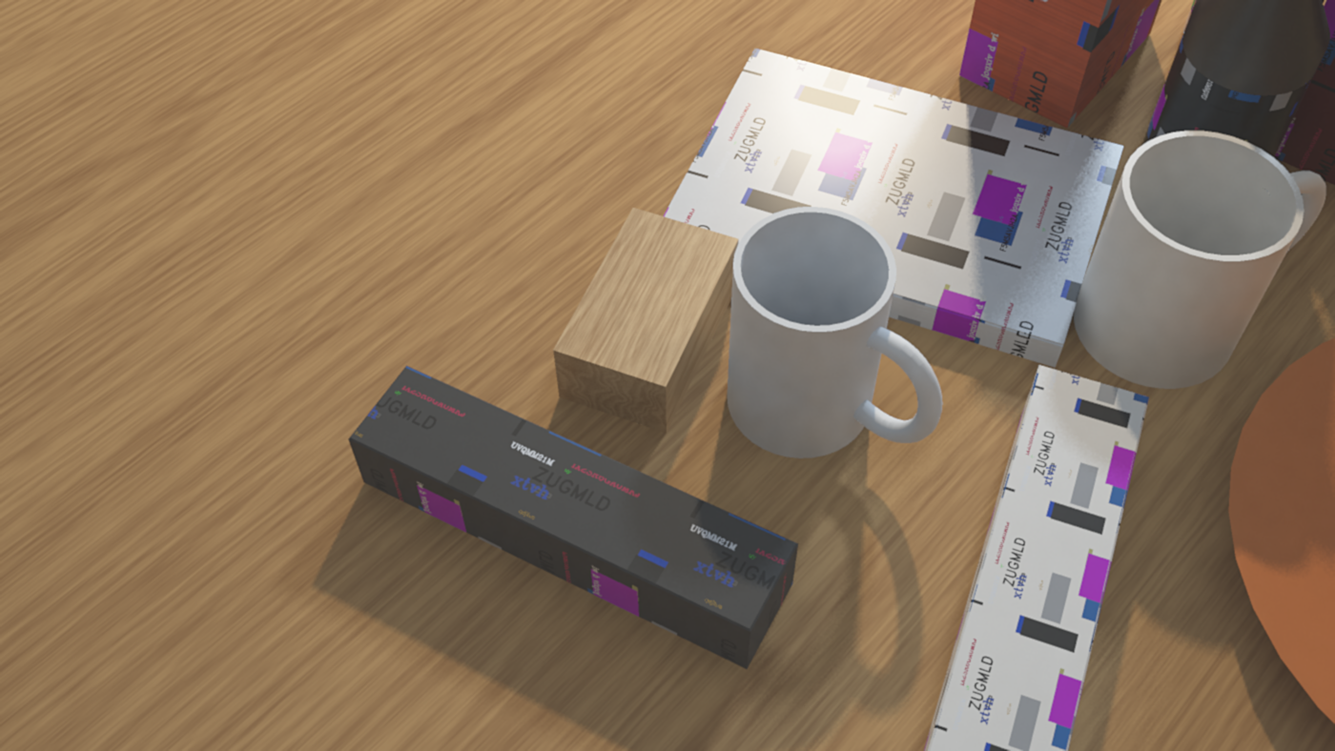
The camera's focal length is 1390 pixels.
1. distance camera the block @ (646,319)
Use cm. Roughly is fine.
63cm
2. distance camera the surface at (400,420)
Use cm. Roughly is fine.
60cm
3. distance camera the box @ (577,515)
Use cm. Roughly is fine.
57cm
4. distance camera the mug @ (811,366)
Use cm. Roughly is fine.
57cm
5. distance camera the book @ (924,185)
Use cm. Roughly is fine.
70cm
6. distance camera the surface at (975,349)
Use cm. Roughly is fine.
66cm
